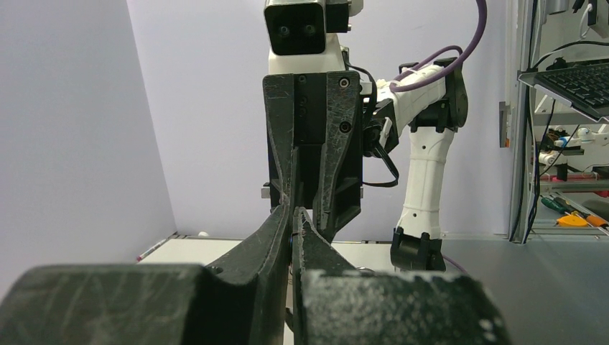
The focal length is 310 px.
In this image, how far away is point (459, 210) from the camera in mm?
826

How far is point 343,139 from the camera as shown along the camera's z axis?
203 mm

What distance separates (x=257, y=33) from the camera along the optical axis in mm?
835

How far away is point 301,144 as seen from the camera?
0.225 metres

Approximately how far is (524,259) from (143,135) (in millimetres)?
1079

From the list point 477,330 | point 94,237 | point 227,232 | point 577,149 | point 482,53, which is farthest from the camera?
point 577,149

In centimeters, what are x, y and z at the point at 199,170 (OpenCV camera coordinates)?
(-33.5, -1.8, 100.5)

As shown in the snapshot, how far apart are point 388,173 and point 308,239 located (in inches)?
30.77

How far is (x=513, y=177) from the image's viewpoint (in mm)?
745

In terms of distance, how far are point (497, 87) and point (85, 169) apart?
1025 millimetres

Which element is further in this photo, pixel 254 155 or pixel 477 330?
pixel 254 155

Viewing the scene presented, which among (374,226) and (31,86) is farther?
(374,226)

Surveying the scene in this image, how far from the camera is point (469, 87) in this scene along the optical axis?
74.3 centimetres

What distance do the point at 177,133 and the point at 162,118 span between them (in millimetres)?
67

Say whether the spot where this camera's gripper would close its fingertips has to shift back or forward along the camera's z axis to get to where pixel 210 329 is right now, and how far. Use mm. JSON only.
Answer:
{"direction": "back", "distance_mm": 108}

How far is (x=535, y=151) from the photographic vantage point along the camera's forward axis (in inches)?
28.19

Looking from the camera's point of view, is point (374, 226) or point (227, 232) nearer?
point (374, 226)

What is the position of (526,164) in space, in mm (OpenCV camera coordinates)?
(529, -27, 729)

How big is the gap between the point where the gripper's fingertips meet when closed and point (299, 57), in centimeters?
13.7

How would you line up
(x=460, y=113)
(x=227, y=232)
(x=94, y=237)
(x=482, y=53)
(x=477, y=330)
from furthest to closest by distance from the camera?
(x=227, y=232) > (x=94, y=237) > (x=482, y=53) > (x=460, y=113) > (x=477, y=330)

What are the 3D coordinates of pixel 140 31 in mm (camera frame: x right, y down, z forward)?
(-487, -432, 923)

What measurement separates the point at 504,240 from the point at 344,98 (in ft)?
2.581

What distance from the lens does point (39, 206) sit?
66.8cm

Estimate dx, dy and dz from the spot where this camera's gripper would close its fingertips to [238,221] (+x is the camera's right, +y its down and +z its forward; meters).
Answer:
(-0.204, 0.129, 0.868)

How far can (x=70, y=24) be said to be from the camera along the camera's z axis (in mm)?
736

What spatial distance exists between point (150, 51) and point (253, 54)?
0.336m

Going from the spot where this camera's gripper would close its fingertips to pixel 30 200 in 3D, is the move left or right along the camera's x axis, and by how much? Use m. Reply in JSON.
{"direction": "left", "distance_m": 0.573}
